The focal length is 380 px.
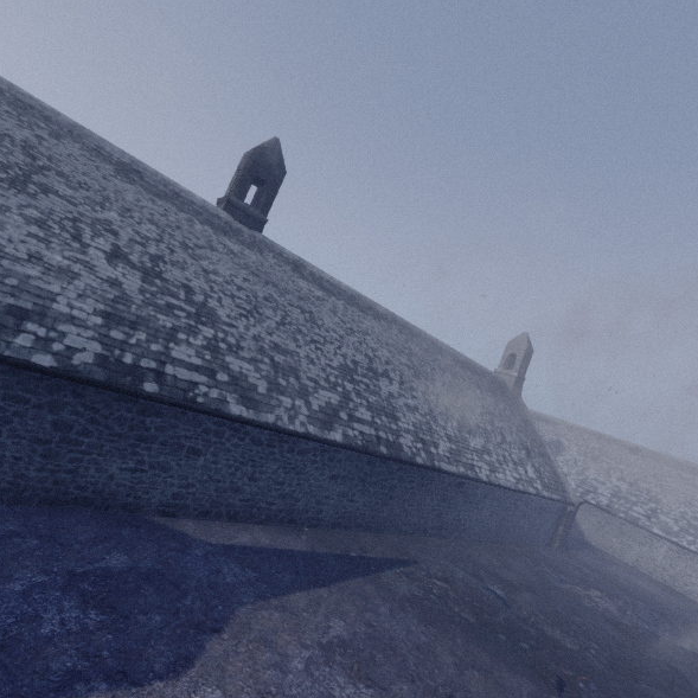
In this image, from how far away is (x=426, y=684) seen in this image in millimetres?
7602

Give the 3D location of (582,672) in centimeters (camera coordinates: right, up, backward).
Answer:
(632, -873, -1038)

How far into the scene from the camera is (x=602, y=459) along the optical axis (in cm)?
3435

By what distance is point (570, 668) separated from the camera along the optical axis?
1032cm

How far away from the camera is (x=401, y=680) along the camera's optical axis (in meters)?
7.43

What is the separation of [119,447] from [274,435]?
12.5 ft

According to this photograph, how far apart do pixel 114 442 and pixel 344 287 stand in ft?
41.3

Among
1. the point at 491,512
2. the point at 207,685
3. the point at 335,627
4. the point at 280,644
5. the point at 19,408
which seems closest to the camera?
the point at 207,685

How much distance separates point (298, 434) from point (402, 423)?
556cm

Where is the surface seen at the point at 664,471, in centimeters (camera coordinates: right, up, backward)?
(2662, -1028, -3182)

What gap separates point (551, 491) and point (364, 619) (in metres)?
18.1

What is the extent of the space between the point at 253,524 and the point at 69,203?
1020cm

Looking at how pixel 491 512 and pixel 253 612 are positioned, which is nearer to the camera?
pixel 253 612

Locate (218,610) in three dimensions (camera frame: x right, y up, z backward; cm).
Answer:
(-245, -492, -732)

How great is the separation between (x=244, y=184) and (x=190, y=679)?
1529 cm

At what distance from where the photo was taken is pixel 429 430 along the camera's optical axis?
16559 millimetres

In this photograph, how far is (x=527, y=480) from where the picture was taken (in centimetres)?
2095

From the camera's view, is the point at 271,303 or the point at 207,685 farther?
the point at 271,303

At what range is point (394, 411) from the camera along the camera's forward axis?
608 inches

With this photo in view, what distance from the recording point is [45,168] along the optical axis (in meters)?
10.4

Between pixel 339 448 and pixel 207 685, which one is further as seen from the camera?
pixel 339 448

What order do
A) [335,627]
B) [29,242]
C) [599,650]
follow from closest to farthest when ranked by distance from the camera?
1. [335,627]
2. [29,242]
3. [599,650]

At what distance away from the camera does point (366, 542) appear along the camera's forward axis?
42.8ft
